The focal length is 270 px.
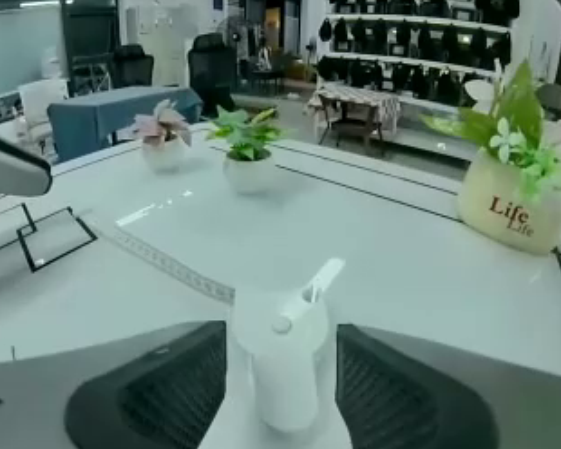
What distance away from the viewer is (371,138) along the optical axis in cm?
304.4

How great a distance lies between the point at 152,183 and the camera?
34.1 centimetres

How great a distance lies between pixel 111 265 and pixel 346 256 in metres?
0.202

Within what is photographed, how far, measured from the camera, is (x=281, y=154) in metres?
0.438

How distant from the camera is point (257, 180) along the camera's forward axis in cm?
29.7

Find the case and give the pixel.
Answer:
[285, 353]

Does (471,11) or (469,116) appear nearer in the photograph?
(469,116)

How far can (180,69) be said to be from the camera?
167.02 inches

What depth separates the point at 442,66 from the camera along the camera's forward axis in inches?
83.73

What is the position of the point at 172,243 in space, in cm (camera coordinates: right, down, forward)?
(-9.9, 1.9, 24.3)

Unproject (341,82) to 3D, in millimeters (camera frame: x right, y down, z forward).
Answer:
(711, -1649, 2871)

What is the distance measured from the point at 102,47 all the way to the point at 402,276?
546.0 cm

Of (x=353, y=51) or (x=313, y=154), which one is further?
(x=353, y=51)

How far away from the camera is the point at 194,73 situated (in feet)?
7.490

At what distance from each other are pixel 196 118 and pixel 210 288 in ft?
5.891

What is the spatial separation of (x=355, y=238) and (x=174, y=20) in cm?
525.2

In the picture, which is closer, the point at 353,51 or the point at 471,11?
the point at 471,11

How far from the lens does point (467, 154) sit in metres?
2.515
